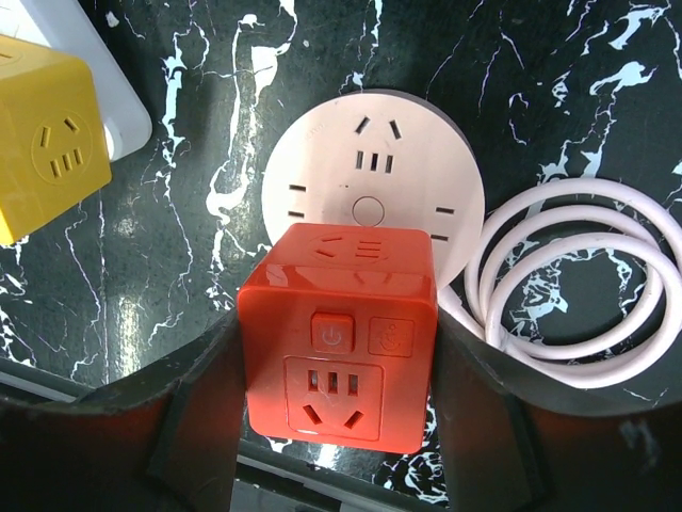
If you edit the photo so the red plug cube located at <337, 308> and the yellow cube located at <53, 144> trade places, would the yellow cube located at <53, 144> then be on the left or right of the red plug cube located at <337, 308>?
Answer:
right
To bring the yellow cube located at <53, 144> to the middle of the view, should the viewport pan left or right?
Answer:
left
